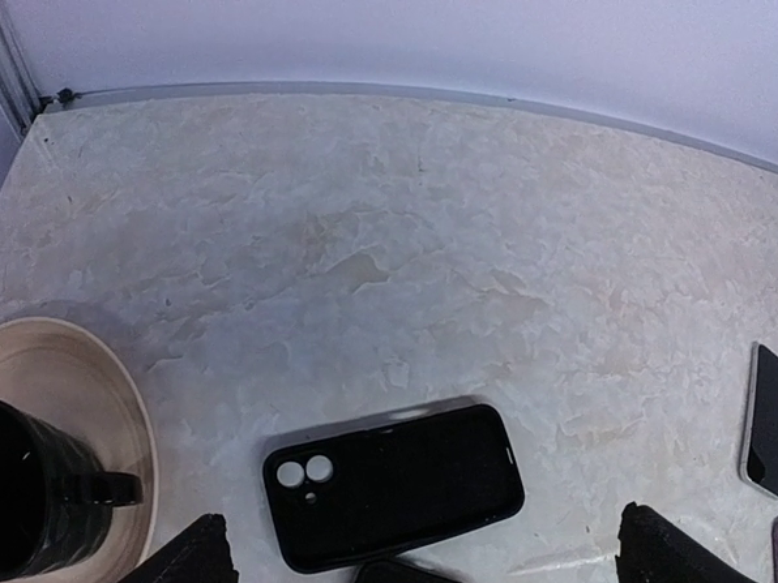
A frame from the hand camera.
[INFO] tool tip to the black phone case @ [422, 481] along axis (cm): 13.3
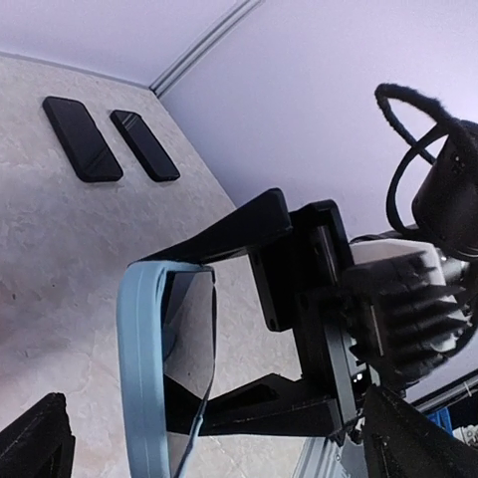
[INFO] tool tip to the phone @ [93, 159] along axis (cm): 36.8
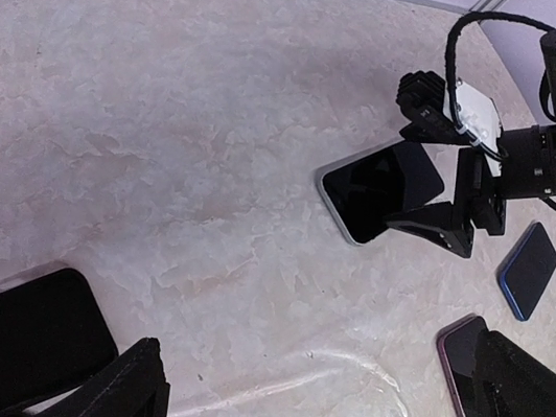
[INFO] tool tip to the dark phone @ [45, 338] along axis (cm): 5.6
